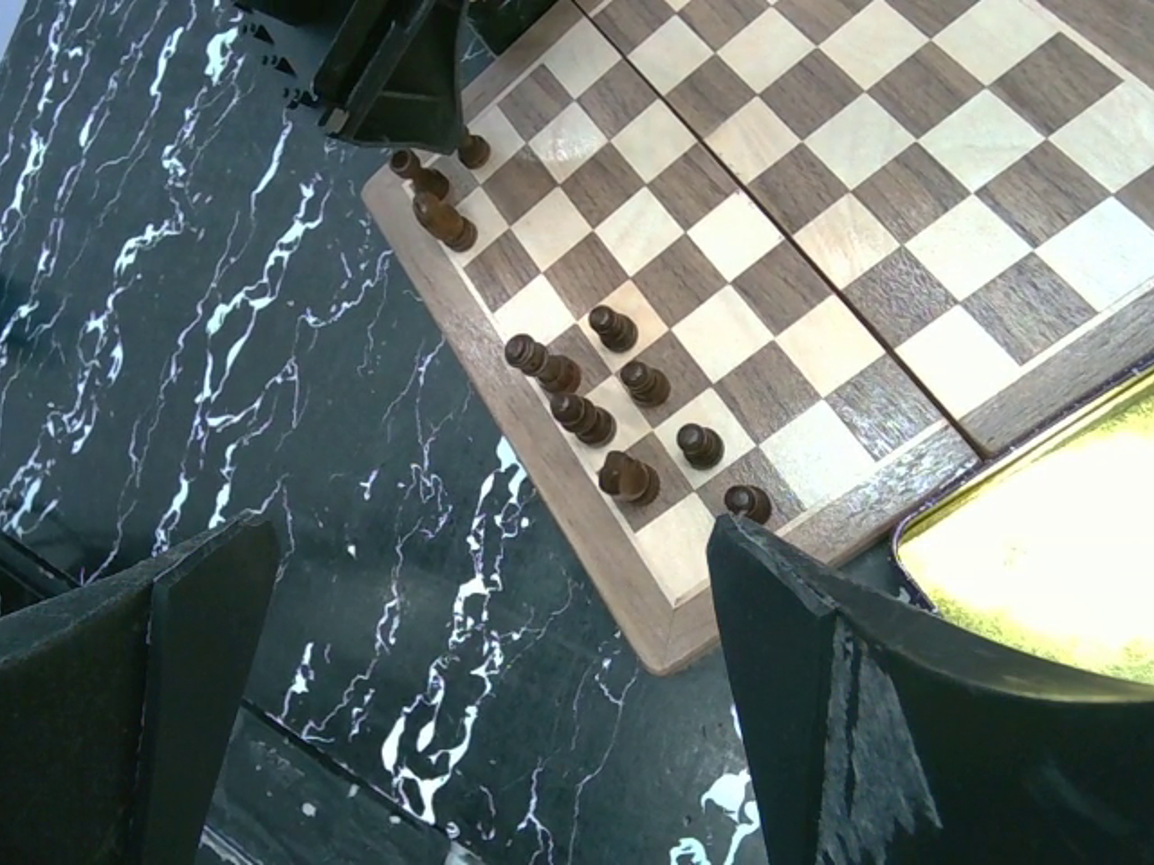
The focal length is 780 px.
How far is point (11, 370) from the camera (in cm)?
55.2
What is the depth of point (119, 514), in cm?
47.9
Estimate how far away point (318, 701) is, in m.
0.39
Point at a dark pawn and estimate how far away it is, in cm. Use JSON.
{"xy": [550, 368], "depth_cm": 32.4}
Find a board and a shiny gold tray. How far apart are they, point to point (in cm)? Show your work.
Board: at (619, 224), depth ~ 34.3 cm
Shiny gold tray: at (1102, 554), depth ~ 26.6 cm
Gap in the image plane ~ 20.7 cm
Depth gap = 34.3 - 26.6 = 7.7 cm
Total distance = sqrt(gap in the image plane**2 + depth gap**2) = sqrt(20.7**2 + 7.7**2) = 22.1 cm
